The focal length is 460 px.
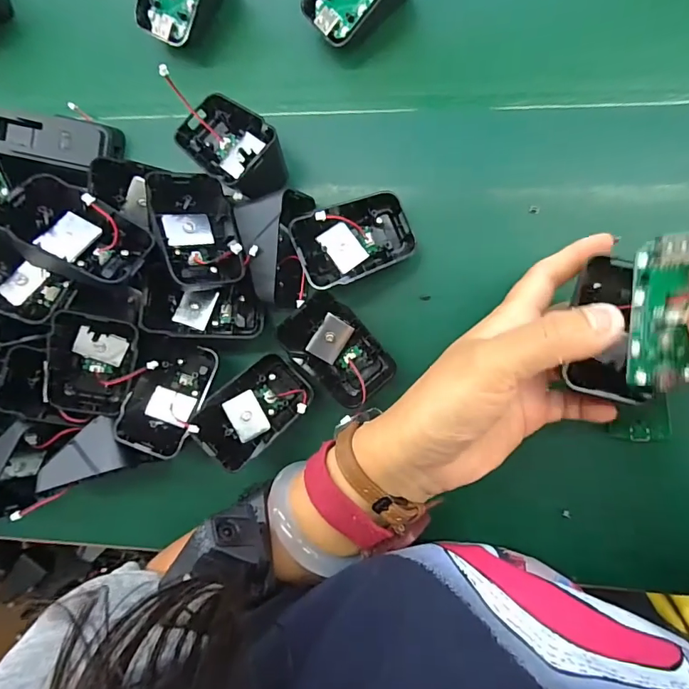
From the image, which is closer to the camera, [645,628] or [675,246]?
[675,246]

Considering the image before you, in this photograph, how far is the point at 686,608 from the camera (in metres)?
0.40

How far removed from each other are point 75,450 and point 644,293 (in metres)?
0.33

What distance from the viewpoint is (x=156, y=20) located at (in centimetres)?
29.5

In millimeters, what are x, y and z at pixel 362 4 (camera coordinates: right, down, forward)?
(12, -207, 268)

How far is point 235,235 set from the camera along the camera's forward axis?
0.28m

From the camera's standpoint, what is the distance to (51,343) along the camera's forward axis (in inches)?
10.69

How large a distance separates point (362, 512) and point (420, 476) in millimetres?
35

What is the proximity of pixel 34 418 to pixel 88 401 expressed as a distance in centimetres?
3.6

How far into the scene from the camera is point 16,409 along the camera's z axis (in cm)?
29.5

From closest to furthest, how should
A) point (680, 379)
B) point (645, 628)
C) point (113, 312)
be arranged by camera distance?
point (680, 379)
point (645, 628)
point (113, 312)

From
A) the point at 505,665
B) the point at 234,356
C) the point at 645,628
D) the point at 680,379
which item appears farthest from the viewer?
the point at 234,356

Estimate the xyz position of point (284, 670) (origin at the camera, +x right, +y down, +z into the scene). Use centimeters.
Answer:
(-1.9, 10.5, 15.4)

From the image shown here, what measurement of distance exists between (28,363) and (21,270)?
0.06 m

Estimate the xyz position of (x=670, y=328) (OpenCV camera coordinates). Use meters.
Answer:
(0.140, -0.007, 0.187)

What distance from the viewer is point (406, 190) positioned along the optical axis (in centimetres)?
32.6

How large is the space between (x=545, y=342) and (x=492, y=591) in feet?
0.36

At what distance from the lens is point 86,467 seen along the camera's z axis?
28.7 cm

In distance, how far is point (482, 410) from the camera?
0.610 feet

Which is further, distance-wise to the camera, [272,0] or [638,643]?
[272,0]

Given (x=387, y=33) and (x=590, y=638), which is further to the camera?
(x=387, y=33)

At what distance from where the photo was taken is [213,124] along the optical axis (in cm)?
29.2

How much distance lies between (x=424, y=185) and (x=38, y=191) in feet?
0.78
